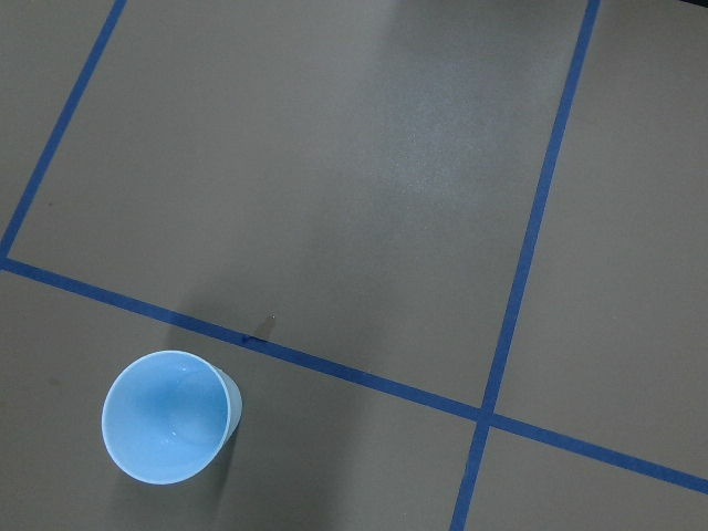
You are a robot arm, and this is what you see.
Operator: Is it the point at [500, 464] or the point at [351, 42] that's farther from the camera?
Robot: The point at [351, 42].
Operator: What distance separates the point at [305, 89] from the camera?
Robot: 430 mm.
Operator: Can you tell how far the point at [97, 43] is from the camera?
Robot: 440 mm.
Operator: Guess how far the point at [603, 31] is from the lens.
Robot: 440 mm.
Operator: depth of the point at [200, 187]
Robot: 414 mm.
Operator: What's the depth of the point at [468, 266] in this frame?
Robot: 401 mm.
